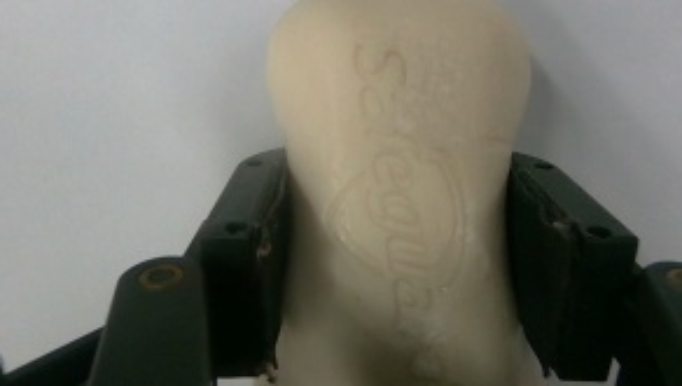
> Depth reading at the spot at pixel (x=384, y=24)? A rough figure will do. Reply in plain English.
Looks like 76 mm.
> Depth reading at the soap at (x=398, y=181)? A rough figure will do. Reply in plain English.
Looks like 73 mm.
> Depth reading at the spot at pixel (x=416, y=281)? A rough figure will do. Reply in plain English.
Looks like 72 mm.
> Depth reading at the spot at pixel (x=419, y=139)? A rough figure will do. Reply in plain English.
Looks like 74 mm.
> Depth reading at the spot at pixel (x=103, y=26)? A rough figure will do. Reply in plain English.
Looks like 130 mm.
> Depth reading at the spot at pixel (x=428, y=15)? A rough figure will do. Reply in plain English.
Looks like 78 mm.
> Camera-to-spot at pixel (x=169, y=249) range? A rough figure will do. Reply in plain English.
Roughly 131 mm from the viewpoint.
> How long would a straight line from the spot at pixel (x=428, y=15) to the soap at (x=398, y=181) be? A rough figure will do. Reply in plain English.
~27 mm
